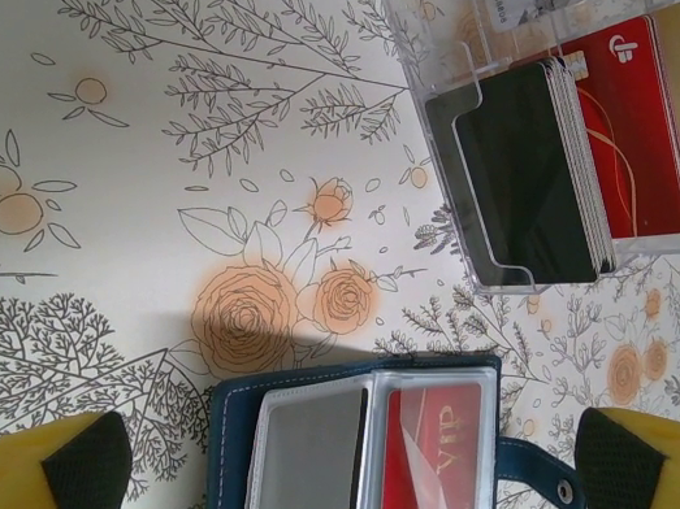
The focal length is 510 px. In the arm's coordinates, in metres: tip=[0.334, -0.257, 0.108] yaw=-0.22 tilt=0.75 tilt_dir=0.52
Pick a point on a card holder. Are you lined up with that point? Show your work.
Card holder: at (237, 397)
Going straight down, the gripper lands at: (192, 359)
Offset right in the picture ≈ 0.004 m
Offset up in the picture ≈ -0.008 m
Picture right, in the arm's axes = (cos(yaw), sin(yaw)) = (cos(-0.22), sin(-0.22)) = (0.976, -0.218)
Picture up, in the arm's axes = (-sin(yaw), cos(yaw)) = (0.218, 0.976)
Move = offset right * picture right + offset up * picture up = 0.004 * (0.976, -0.218) + (-0.008) * (0.218, 0.976) = (0.002, -0.009) m
New position = tip + move = (0.334, -0.257) + (0.002, -0.009) = (0.336, -0.266) m
Distance to move = sqrt(0.002^2 + (-0.009)^2) = 0.009 m
Lined up (within 0.02 m)? 0.009 < 0.02, so yes
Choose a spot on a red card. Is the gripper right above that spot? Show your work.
Red card: at (620, 91)
Going straight down, the gripper lands at: (192, 359)
Offset right in the picture ≈ 0.144 m
Offset up in the picture ≈ 0.096 m
Picture right, in the arm's axes = (cos(yaw), sin(yaw)) = (cos(-0.22), sin(-0.22)) = (0.976, -0.218)
Picture up, in the arm's axes = (-sin(yaw), cos(yaw)) = (0.218, 0.976)
Move = offset right * picture right + offset up * picture up = 0.144 * (0.976, -0.218) + 0.096 * (0.218, 0.976) = (0.161, 0.062) m
New position = tip + move = (0.334, -0.257) + (0.161, 0.062) = (0.495, -0.195) m
Distance to move = sqrt(0.161^2 + 0.062^2) = 0.173 m
Lined up (within 0.02 m)? 0.173 >= 0.02, so no
